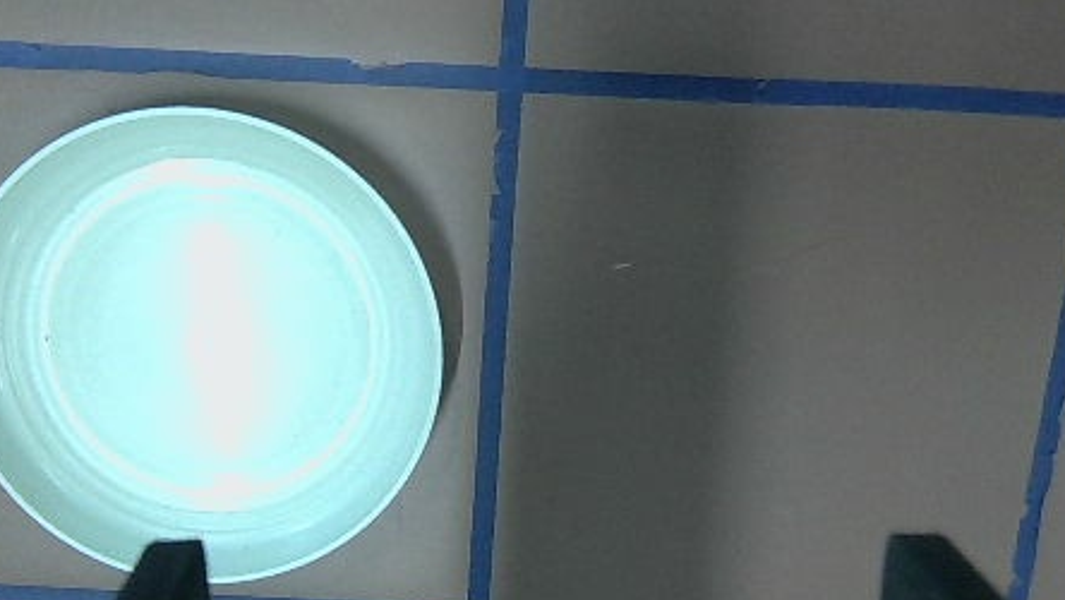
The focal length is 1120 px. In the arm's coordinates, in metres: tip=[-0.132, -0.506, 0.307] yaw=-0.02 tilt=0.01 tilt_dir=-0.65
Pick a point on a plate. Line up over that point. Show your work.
Plate: pixel (195, 346)
Spot straight below the gripper: (502, 232)
Error right in the image ≈ -0.128 m
Error up in the image ≈ -0.045 m
Image right, in the arm's axes = (cos(yaw), sin(yaw)) = (cos(-0.02), sin(-0.02)) = (1.000, -0.020)
Image up, in the arm's axes = (-sin(yaw), cos(yaw)) = (0.020, 1.000)
Move = error right × image right + error up × image up = -0.128 × (1.000, -0.020) + (-0.045) × (0.020, 1.000) = (-0.129, -0.042) m
Target = tip + move = (-0.132, -0.506) + (-0.129, -0.042) = (-0.261, -0.548) m
Distance to move = √((-0.129)² + (-0.042)²) = 0.136 m
Lined up before the move (within 0.02 m)? 0.136 ≥ 0.02, so no
